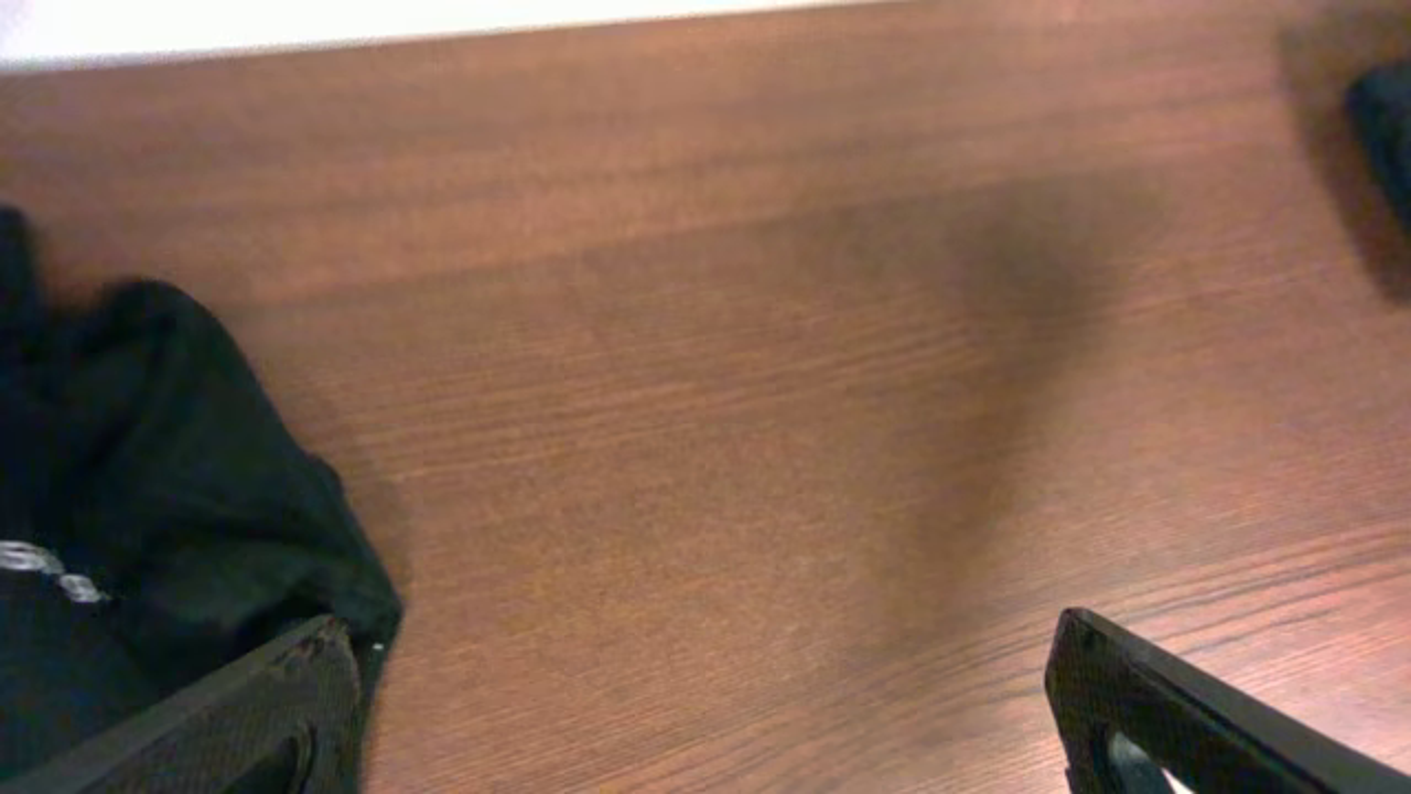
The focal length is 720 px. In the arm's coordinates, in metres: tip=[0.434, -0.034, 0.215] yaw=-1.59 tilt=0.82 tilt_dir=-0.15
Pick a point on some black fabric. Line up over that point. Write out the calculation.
Black fabric: pixel (164, 486)
Where the gripper would land: (630, 657)
Gap right in the picture ≈ -0.183 m
Gap up in the picture ≈ 0.058 m
Picture right, in the arm's axes = (cos(yaw), sin(yaw)) = (cos(-1.59), sin(-1.59)) = (-0.019, -1.000)
Picture up, in the arm's axes = (-sin(yaw), cos(yaw)) = (1.000, -0.019)
Move = gap right * picture right + gap up * picture up = -0.183 * (-0.019, -1.000) + 0.058 * (1.000, -0.019) = (0.061, 0.182) m
Target = tip + move = (0.434, -0.034) + (0.061, 0.182) = (0.495, 0.148) m
Length of the move = sqrt(0.061^2 + 0.182^2) = 0.192 m
Already lined up (within 0.02 m)? 0.192 >= 0.02, so no
